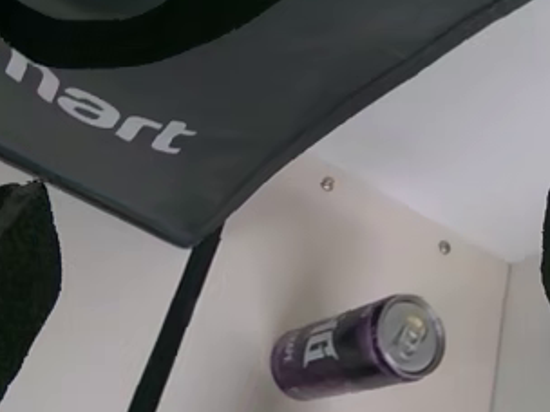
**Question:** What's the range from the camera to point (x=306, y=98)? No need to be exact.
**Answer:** 333 mm

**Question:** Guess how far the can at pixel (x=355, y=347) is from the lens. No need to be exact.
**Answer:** 474 mm

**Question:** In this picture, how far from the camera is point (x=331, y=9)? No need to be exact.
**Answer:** 258 mm

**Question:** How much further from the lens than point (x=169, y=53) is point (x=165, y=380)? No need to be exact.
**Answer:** 271 mm

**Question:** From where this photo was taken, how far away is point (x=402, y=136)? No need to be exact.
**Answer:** 600 mm

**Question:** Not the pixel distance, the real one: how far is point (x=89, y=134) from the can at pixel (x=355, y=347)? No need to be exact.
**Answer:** 216 mm

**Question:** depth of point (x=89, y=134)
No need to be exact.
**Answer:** 405 mm

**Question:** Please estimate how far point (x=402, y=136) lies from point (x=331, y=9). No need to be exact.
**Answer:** 354 mm

